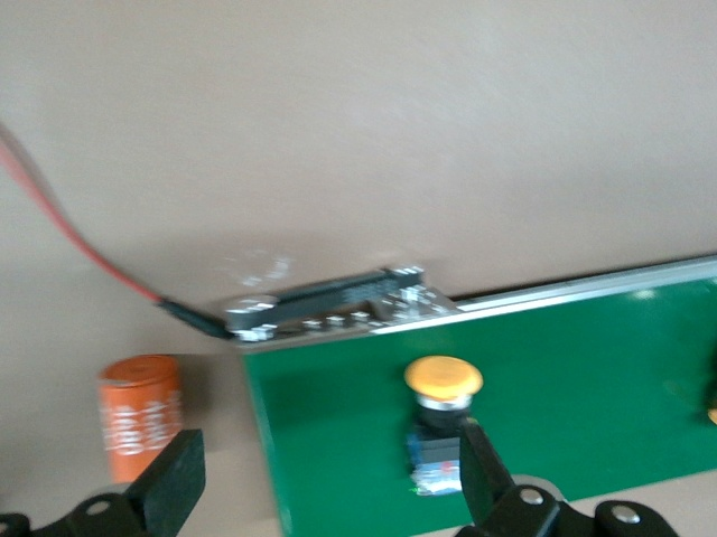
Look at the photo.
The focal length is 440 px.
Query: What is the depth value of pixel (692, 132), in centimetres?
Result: Depth: 32.9 centimetres.
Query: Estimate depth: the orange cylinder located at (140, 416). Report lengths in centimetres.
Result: It's about 27.9 centimetres away.
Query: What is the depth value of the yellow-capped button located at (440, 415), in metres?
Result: It's 0.261 metres away.
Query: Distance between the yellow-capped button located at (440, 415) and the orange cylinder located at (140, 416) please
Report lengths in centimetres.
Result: Around 19.2 centimetres.
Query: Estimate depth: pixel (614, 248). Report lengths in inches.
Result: It's 13.4 inches away.
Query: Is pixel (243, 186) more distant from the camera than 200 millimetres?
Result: yes
